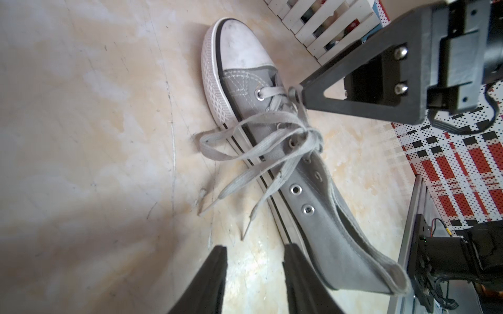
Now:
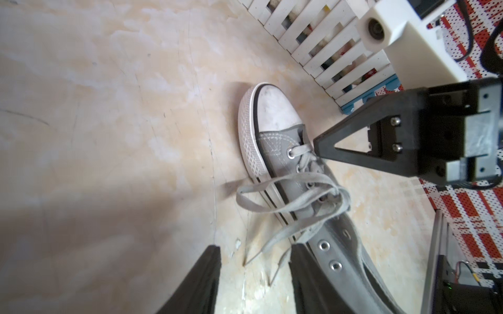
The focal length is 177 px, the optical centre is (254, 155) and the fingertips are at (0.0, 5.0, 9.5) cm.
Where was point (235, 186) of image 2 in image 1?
[199, 134]
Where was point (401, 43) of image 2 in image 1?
out of view
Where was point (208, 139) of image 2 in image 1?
[165, 81]
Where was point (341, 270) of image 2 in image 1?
[313, 213]
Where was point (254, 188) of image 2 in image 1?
[221, 135]
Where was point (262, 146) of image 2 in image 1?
[226, 86]
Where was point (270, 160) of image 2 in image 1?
[236, 101]
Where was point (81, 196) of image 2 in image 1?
out of view
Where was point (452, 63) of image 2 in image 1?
out of view
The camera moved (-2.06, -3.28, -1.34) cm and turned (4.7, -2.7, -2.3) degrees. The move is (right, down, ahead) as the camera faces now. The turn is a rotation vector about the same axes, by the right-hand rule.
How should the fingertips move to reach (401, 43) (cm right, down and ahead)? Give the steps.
Same point in image 1: out of view, so can't triangulate
Depth by eye ≈ 14.3 cm
Right of the camera ≈ 11.9 cm
Down from the camera ≈ -8.5 cm
From the fingertips = (right, down, depth) - fingertips = (11.9, -8.5, 14.3) - (0.0, 5.0, 9.5) = (11.9, -13.5, 4.8) cm
Would closing now pinch that exact spot? no
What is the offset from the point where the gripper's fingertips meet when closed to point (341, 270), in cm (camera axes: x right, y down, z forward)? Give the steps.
Same point in image 1: (313, 213)
Lens distortion: small, but non-square pixels can throw off triangulation
Depth by eye ≈ 14.5 cm
Right of the camera ≈ 7.2 cm
Down from the camera ≈ 8.9 cm
From the fingertips = (right, down, depth) - fingertips = (7.2, 8.9, 14.5) - (0.0, 5.0, 9.5) = (7.2, 3.9, 5.0) cm
Would closing now pinch that exact spot? no
